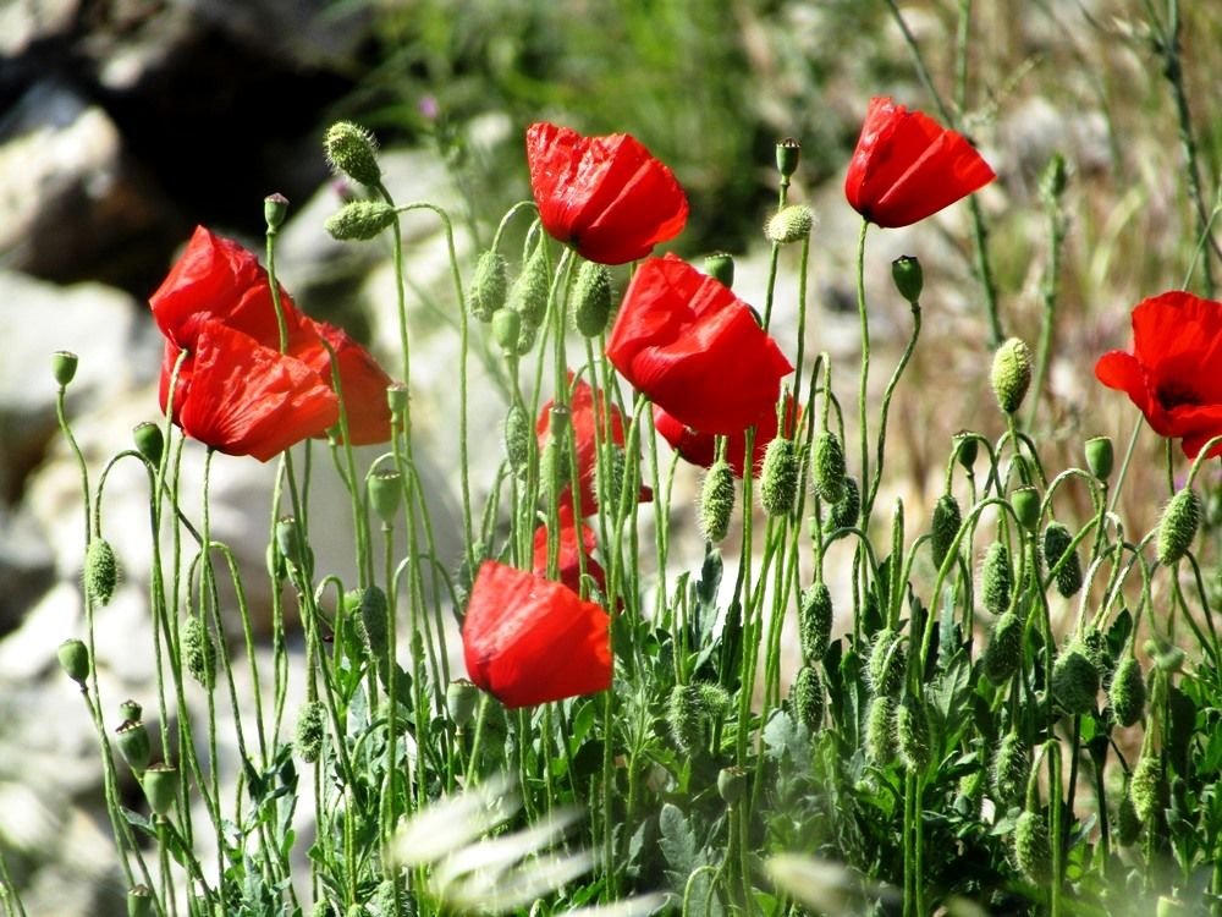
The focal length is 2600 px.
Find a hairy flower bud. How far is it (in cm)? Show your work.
Pixel: (1178, 526)
Edges: (1165, 565), (1192, 488)
Size in pixels = √((1192 - 1165)² + (565 - 488)²) = 82 px
Real size ≈ 2.0 cm
Depth = focal length · real size / size in pixels = 2600 · 2.0 / 82 = 63.4 cm
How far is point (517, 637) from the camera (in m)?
0.592
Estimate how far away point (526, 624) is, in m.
0.592
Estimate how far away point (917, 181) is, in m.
0.667
